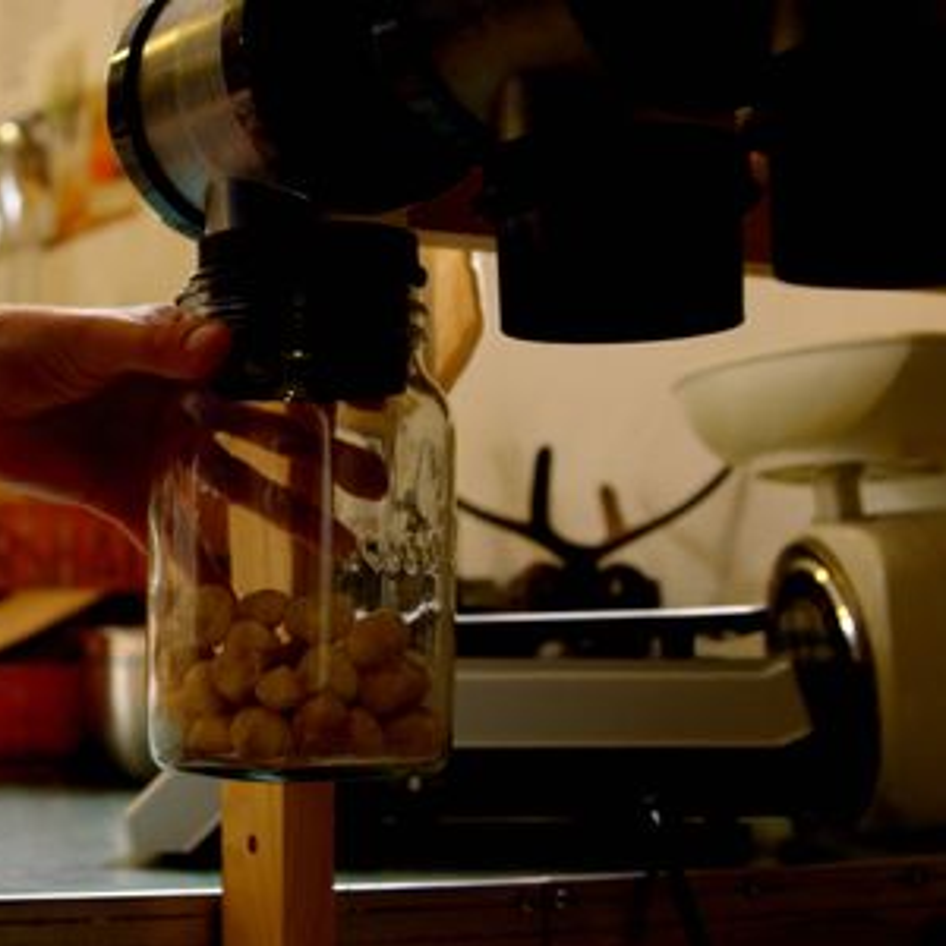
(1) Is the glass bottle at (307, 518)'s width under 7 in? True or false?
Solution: true
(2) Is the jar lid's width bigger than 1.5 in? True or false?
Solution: true
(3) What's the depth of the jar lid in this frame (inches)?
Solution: 36.1
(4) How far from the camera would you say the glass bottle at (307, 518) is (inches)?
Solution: 39.9
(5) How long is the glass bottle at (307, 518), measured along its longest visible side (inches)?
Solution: 7.1
